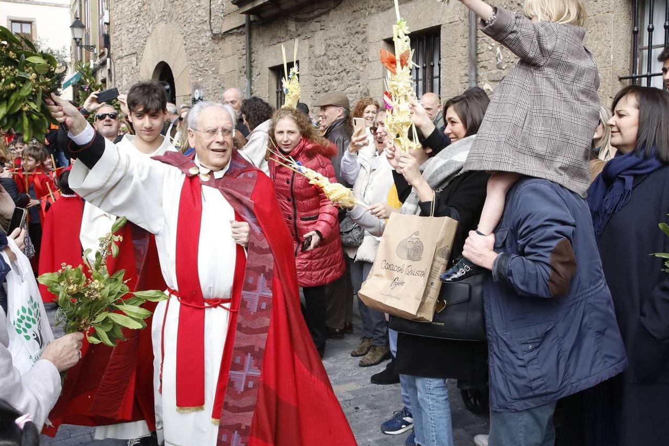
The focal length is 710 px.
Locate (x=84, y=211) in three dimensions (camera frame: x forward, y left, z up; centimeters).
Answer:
(427, 151, 7)

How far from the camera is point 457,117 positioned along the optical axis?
329 centimetres

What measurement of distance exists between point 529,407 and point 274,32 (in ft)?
32.7

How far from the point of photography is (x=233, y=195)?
11.2 feet

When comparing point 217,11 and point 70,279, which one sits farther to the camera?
point 217,11

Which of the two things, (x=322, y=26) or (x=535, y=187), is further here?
(x=322, y=26)

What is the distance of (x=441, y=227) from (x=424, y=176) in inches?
22.4

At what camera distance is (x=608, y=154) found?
417 centimetres

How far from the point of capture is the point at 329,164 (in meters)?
5.44

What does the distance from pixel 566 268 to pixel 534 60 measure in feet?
2.29

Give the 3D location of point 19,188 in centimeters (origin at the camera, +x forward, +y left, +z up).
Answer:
(669, 297, 33)

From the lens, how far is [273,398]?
10.9ft

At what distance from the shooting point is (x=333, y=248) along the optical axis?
5542 millimetres

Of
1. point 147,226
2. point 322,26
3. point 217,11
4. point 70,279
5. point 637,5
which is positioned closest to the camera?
point 70,279

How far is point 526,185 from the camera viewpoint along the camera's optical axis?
242 cm

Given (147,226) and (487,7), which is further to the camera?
(147,226)

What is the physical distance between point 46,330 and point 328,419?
1380 millimetres

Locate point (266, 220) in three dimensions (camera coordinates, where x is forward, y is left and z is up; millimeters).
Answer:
(3458, 334, 13)

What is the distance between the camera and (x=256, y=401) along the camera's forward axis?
3250 millimetres

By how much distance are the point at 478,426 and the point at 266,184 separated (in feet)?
6.39

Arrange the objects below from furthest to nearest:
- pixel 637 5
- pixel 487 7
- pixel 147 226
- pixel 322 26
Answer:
pixel 322 26 → pixel 637 5 → pixel 147 226 → pixel 487 7

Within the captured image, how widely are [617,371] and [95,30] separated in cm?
2392

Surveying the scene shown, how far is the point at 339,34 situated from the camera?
32.2 ft
